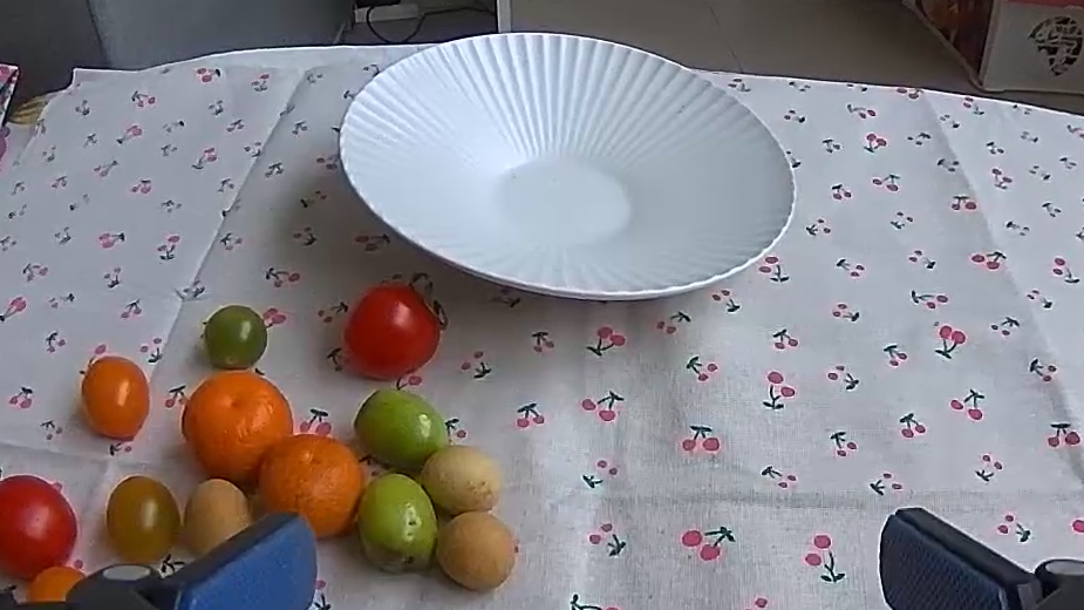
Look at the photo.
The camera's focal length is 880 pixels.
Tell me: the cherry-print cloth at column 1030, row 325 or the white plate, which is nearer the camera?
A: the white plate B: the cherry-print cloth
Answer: B: the cherry-print cloth
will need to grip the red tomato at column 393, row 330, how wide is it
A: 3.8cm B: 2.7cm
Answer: A: 3.8cm
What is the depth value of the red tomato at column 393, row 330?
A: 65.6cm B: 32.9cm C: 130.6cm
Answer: B: 32.9cm
